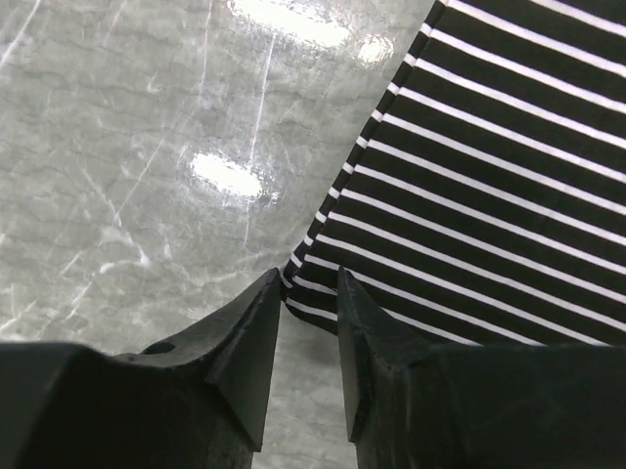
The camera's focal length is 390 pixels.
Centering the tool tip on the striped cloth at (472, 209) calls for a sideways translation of 0.06 m to the right.
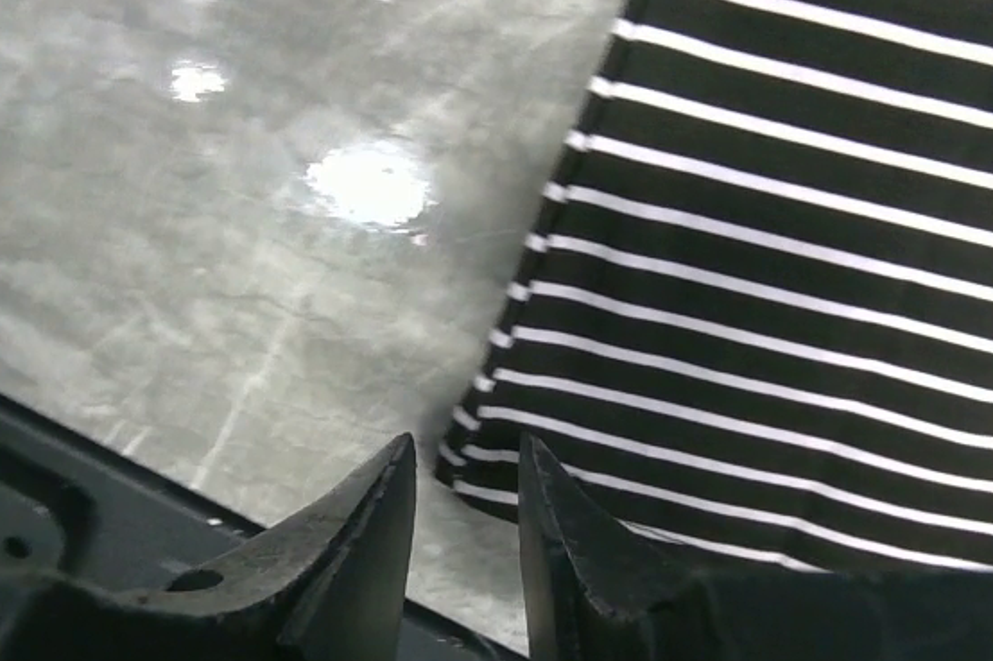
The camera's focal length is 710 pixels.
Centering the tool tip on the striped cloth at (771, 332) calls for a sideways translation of 0.06 m to the right.
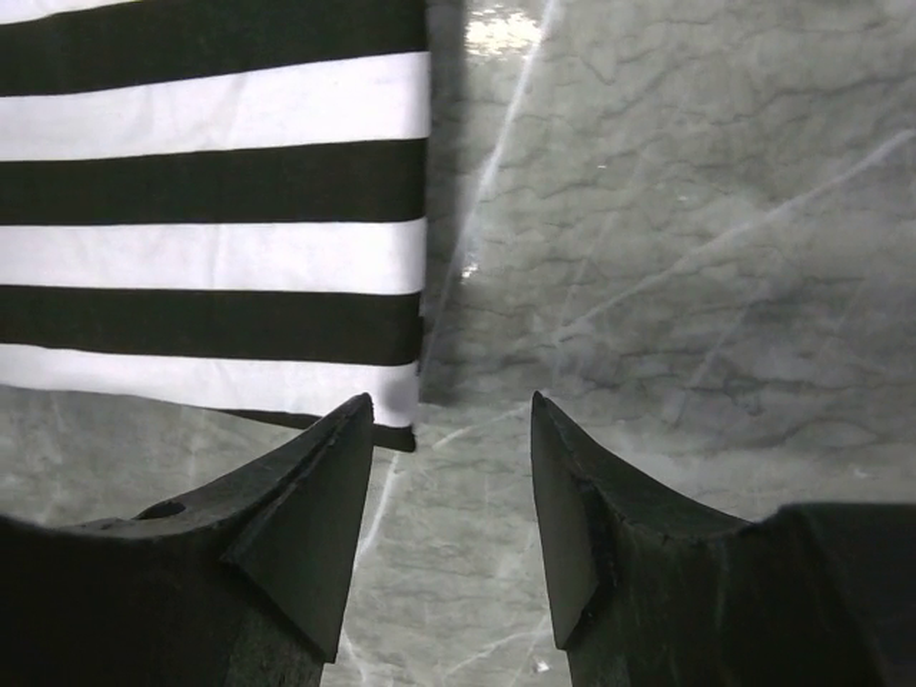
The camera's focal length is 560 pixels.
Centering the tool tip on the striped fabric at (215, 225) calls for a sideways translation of 0.07 m to the left.
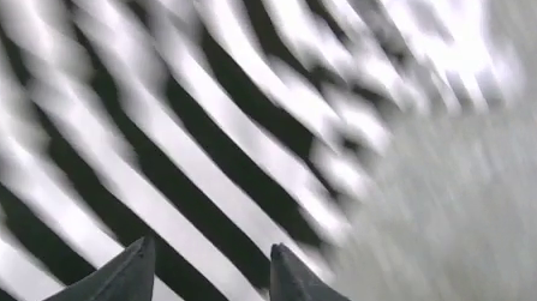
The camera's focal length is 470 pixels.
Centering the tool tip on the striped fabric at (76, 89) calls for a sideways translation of 0.08 m to the left.
